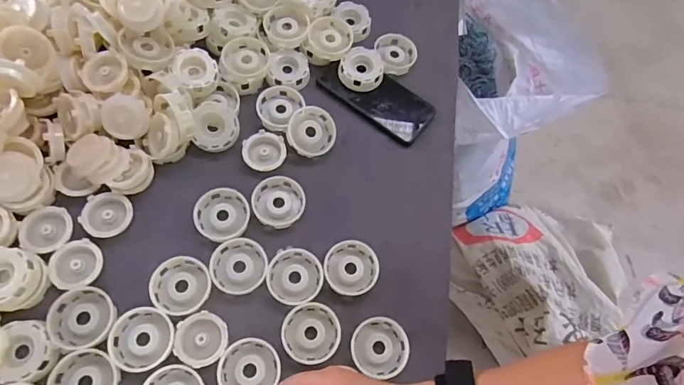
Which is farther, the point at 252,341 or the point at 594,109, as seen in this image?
the point at 594,109

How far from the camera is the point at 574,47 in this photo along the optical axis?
2.199 feet

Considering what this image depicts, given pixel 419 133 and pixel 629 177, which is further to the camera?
pixel 629 177

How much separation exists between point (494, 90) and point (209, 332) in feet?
2.135

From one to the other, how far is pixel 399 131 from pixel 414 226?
0.407 feet

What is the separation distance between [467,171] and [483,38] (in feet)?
0.909

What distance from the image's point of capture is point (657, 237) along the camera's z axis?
3.508ft

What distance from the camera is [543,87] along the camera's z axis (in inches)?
28.82

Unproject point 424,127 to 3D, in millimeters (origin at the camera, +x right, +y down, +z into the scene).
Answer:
(108, -85, 577)

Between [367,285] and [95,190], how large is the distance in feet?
1.073

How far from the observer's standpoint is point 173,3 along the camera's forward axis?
0.542m

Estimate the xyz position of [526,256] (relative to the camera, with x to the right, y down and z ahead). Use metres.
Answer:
(0.364, 0.126, 0.871)

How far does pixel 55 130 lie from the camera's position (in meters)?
0.498

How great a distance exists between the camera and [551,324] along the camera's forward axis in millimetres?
765

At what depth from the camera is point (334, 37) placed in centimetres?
59.2

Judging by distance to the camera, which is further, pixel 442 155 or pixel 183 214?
pixel 442 155

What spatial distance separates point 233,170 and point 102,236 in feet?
0.524

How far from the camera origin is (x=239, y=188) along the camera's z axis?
20.55 inches

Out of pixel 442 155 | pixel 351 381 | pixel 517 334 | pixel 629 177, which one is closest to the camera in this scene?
pixel 351 381

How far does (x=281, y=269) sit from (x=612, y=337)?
1.059 feet

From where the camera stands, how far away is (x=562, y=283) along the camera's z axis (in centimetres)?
84.0

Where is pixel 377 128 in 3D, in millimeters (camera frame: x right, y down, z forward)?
(46, -84, 578)

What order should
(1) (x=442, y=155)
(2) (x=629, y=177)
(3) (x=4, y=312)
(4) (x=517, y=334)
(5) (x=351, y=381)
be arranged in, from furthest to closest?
(2) (x=629, y=177), (4) (x=517, y=334), (1) (x=442, y=155), (3) (x=4, y=312), (5) (x=351, y=381)
